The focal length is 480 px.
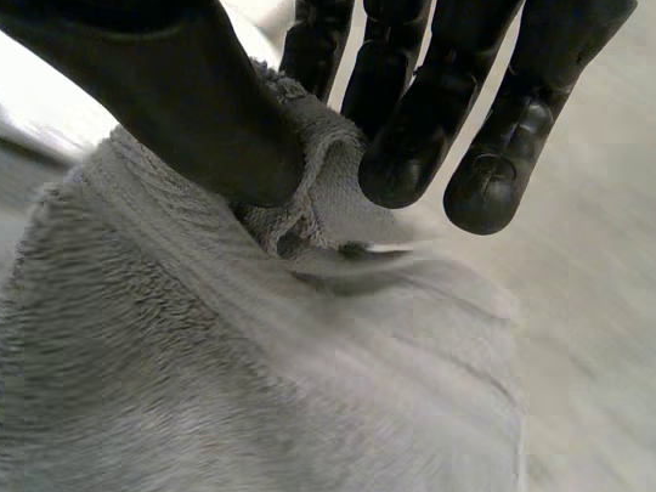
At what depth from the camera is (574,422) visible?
20.05 inches

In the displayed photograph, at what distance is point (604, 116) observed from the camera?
0.537 metres

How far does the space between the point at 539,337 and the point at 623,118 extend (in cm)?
26.3

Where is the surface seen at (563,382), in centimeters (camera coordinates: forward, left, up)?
(52.2, -25.7, -14.9)

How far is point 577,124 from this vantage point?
552 millimetres

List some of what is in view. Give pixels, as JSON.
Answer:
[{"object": "towel", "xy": [249, 411]}]

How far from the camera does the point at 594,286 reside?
0.518 m

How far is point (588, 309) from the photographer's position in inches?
20.39

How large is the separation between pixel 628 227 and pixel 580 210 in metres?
0.052

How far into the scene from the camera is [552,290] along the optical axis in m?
0.542

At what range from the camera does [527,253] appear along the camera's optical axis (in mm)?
562

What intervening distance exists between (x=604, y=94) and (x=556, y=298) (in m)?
0.241

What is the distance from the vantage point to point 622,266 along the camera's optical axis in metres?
0.506

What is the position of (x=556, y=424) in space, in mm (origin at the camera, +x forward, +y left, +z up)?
(518, -249, -194)

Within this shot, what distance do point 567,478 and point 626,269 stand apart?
230 millimetres
